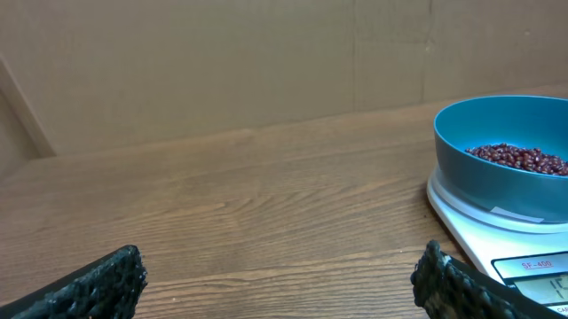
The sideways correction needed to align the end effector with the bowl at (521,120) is 0.276m to the right.
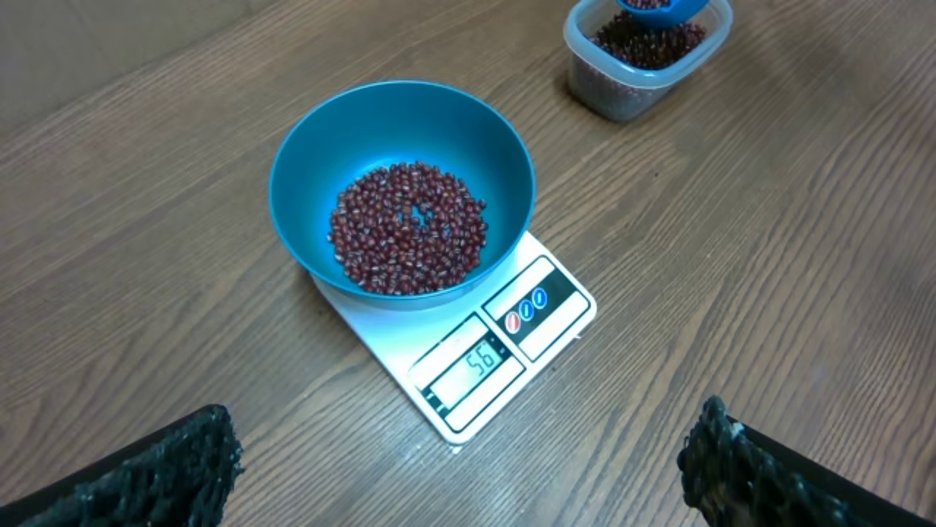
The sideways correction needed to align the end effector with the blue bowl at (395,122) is 0.056m to the left.
